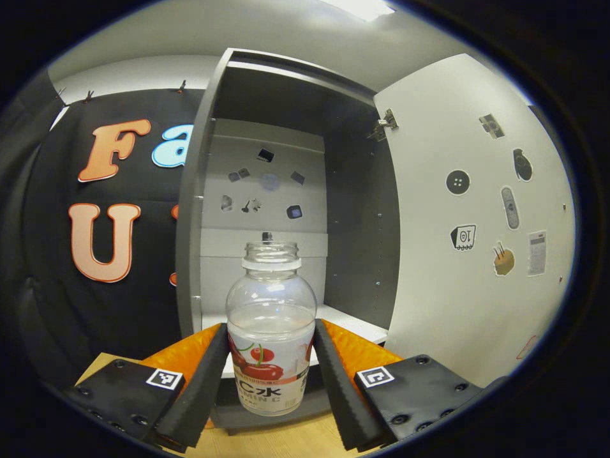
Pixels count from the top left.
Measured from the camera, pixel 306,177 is 24.3 inches away.
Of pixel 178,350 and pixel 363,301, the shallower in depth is pixel 178,350.
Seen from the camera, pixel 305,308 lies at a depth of 4.9 inches.
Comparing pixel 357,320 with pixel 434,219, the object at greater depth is pixel 357,320.
